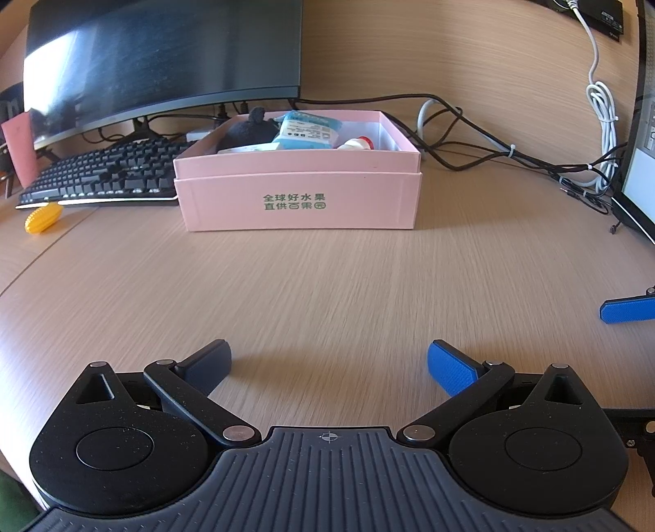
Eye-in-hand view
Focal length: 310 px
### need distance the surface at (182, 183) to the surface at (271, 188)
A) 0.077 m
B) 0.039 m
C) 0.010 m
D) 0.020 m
A

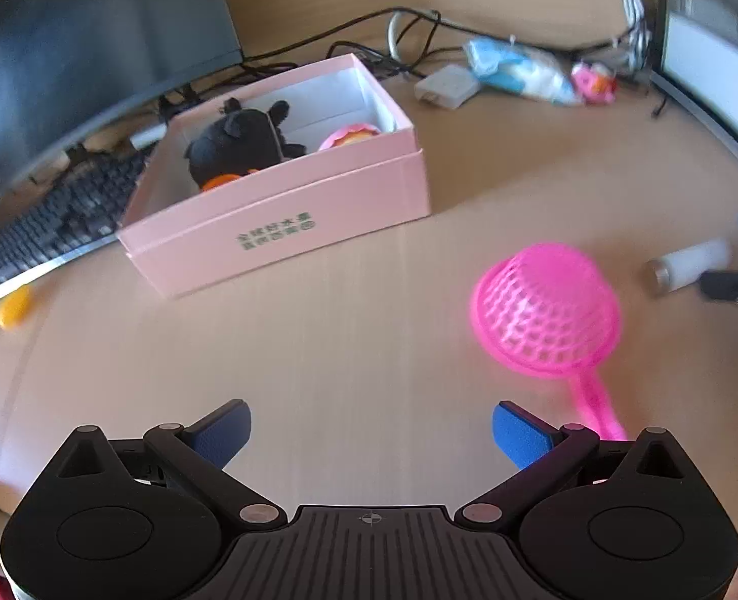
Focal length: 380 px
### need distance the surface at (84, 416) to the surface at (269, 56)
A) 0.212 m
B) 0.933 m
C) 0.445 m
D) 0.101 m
C

